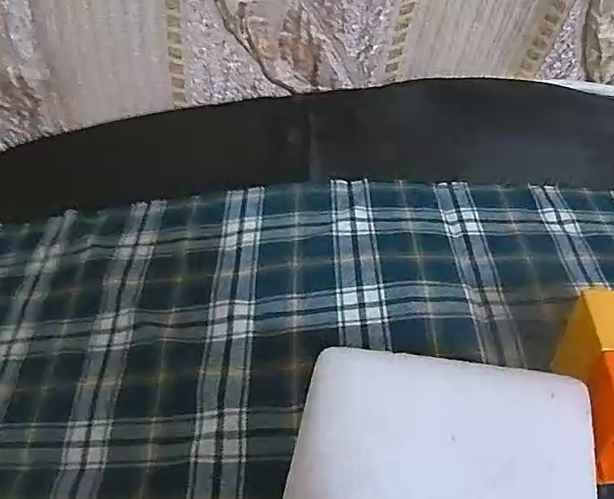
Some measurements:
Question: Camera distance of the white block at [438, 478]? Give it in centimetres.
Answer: 8.9 centimetres

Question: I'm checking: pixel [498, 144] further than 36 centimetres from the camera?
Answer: No

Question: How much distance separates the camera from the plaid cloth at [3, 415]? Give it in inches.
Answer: 5.5 inches

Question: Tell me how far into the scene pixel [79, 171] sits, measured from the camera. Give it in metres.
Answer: 0.231 metres

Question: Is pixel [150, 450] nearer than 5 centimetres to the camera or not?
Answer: No

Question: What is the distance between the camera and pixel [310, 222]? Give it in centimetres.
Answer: 18.9 centimetres

